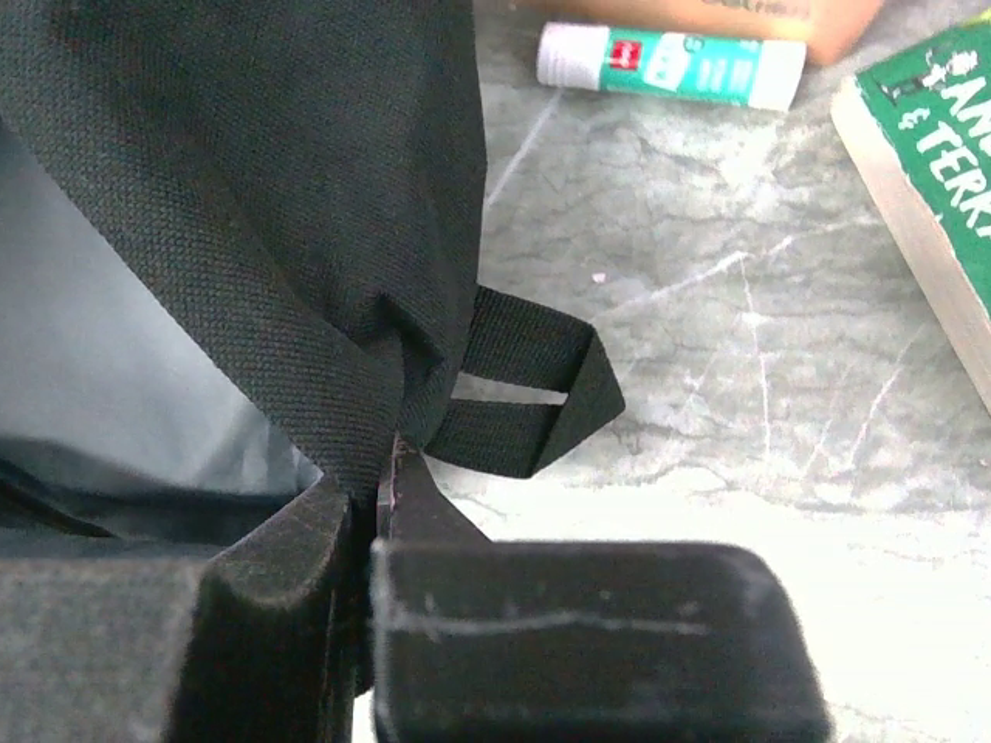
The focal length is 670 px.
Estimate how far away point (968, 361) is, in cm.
19.6
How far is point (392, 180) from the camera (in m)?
0.14
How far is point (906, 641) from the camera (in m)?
0.20
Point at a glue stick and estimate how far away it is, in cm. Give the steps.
Location: (672, 65)
Opposite edges: (538, 56), (799, 77)
Span in the image = √((799 − 538)² + (77 − 56)²) = 262 px
Actual span ≈ 8.0 cm
Depth = focal length × actual span ÷ span in the image = 670 × 8.0 ÷ 262 = 20.5 cm
